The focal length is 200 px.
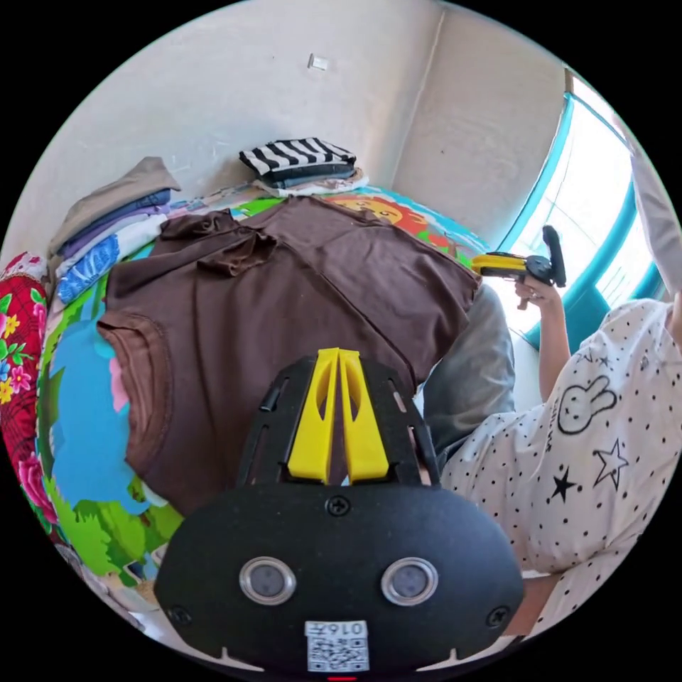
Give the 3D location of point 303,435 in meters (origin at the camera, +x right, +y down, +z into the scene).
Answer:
(-0.015, 0.033, 0.071)

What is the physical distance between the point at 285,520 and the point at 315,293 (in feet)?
0.943

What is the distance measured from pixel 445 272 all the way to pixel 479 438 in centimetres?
37.5

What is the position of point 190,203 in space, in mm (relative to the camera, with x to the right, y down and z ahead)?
(-660, -621, 573)

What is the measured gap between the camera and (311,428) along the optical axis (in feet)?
0.244

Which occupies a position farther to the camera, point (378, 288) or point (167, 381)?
point (378, 288)

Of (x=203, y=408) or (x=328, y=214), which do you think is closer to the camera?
(x=203, y=408)

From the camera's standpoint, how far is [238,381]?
0.210 meters

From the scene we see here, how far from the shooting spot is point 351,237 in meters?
0.426

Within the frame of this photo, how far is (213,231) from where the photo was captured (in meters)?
0.352

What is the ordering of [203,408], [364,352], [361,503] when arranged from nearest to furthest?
[361,503], [203,408], [364,352]

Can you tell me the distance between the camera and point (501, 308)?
0.451 meters

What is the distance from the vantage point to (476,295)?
462mm

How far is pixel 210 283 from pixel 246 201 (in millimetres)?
543

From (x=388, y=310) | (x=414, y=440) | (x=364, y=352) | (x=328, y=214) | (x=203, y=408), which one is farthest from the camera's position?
(x=328, y=214)

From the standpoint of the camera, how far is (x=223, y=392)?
0.200 m

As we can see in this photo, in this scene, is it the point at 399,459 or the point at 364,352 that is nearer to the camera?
the point at 399,459

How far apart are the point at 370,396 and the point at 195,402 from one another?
212 mm

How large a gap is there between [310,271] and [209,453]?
0.302 metres

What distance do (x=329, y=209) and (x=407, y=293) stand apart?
40.8 cm

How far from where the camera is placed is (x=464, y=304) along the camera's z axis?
37.3 centimetres

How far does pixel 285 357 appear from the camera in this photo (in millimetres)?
236

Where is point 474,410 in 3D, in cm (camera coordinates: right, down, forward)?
(33.4, 16.2, 43.1)
